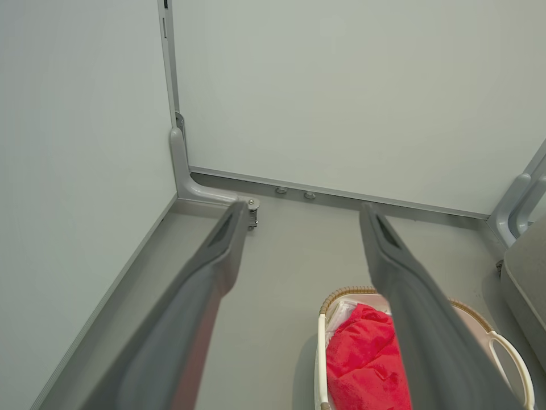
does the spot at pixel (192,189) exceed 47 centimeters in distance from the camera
Yep
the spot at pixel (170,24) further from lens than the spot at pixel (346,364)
Yep
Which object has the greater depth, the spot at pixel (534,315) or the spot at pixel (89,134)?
Out of the spot at pixel (534,315) and the spot at pixel (89,134), the one further from the camera is the spot at pixel (534,315).
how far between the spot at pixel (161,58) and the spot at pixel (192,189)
The spot at pixel (192,189) lies at a distance from the spot at pixel (161,58) of about 29.7 centimeters.
